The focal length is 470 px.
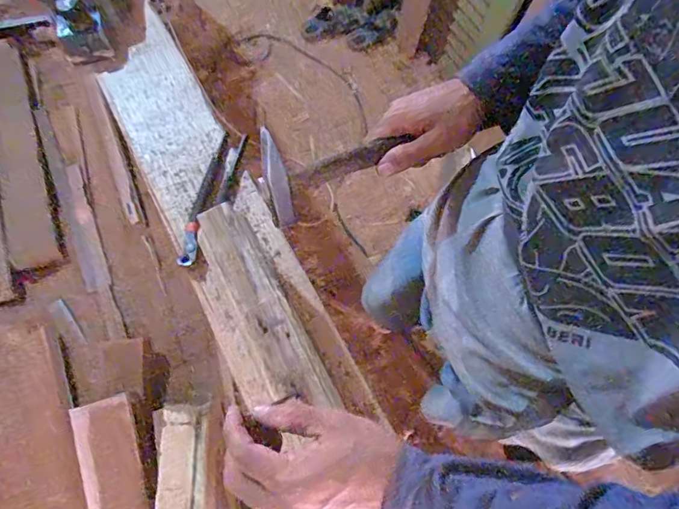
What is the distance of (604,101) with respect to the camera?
27.8 cm

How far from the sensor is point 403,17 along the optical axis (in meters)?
1.843

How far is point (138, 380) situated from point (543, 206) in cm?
112.9

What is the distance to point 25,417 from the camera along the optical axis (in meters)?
1.103

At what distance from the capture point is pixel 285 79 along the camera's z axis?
1845 mm

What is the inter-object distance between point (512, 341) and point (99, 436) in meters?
0.904

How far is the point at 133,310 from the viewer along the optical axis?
4.203 ft

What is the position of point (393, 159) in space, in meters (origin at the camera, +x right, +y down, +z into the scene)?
(0.052, -0.091, 0.455)

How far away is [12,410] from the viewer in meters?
1.096

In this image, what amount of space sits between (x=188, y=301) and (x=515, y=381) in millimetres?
1066

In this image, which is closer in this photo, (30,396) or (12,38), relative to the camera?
(30,396)

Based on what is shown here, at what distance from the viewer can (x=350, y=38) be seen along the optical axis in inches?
71.38

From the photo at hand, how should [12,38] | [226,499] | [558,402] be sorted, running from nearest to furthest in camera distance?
[558,402] < [226,499] < [12,38]

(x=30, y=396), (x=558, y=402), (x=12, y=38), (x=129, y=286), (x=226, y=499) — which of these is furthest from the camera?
(x=12, y=38)

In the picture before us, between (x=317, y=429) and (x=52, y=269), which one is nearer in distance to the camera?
(x=317, y=429)

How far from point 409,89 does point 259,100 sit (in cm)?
57.6

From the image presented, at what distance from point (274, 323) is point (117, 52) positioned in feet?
2.046

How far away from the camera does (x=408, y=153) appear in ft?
1.490

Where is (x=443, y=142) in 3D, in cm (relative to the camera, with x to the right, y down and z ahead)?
(9.9, -10.7, 45.3)

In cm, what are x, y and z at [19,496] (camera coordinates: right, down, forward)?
(-70.5, 53.4, 104.6)

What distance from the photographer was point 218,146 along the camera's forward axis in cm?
73.2

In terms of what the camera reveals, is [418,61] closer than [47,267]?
No

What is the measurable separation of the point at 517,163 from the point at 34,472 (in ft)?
4.037
